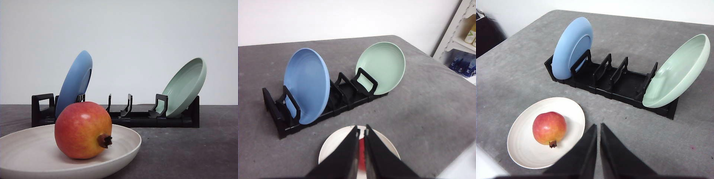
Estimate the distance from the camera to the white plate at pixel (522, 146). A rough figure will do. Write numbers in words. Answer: forty-two centimetres
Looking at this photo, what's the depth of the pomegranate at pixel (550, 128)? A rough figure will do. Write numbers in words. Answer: thirty-eight centimetres
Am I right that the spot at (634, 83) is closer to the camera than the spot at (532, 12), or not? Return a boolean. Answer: true
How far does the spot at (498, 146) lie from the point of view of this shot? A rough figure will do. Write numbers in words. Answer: forty-five centimetres
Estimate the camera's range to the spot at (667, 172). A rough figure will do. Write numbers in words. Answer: thirty-four centimetres
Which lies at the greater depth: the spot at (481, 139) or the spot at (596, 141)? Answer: the spot at (481, 139)
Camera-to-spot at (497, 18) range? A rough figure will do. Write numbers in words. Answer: one hundred fifty-one centimetres
